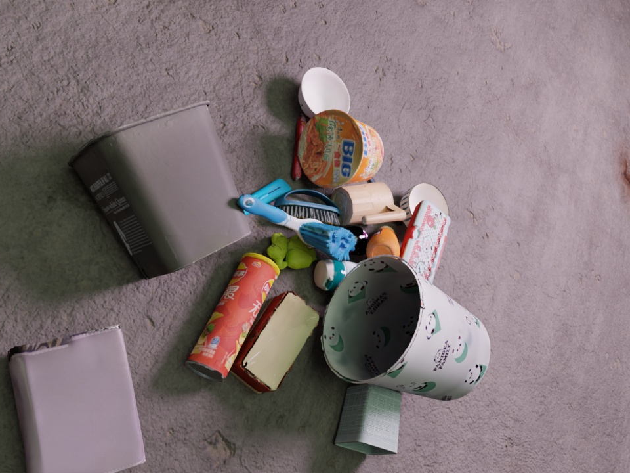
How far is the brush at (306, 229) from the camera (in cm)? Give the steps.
Edge pixels: (237, 200), (353, 250)
Physical size parallel to the image plane ≈ 22.0 cm
Size in pixels = √((353 - 237)² + (250 - 200)²) = 126 px
Focal length ≈ 600 px
Distance from the camera = focal length × physical size / size in pixels = 600 × 22.0 / 126 = 104.8 cm
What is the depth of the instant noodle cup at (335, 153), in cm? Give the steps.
Edge pixels: (297, 148), (384, 148)
Physical size parallel to the image plane ≈ 17.2 cm
Size in pixels = 384 - 297 = 87 px
Distance from the camera = focal length × physical size / size in pixels = 600 × 17.2 / 87 = 118.6 cm
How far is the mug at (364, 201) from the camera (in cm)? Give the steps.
Edge pixels: (340, 218), (406, 212)
Physical size parallel to the image plane ≈ 13.4 cm
Size in pixels = √((406 - 340)² + (218 - 212)²) = 66 px
Distance from the camera = focal length × physical size / size in pixels = 600 × 13.4 / 66 = 121.8 cm
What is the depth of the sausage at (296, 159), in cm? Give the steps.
Edge pixels: (301, 115), (295, 180)
Physical size parallel to the image plane ≈ 13.2 cm
Size in pixels = √((301 - 295)² + (180 - 115)²) = 65 px
Distance from the camera = focal length × physical size / size in pixels = 600 × 13.2 / 65 = 121.8 cm
